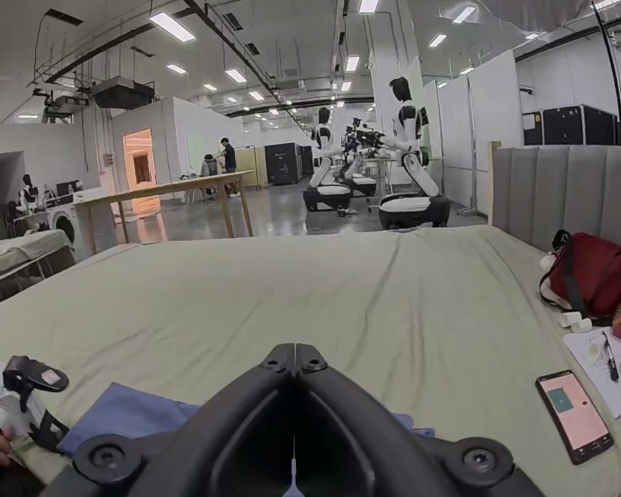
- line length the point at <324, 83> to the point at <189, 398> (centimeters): 912
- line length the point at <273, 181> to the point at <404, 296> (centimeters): 798
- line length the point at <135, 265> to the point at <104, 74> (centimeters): 828
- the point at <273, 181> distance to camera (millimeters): 8154
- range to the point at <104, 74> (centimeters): 512
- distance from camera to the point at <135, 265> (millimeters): 964
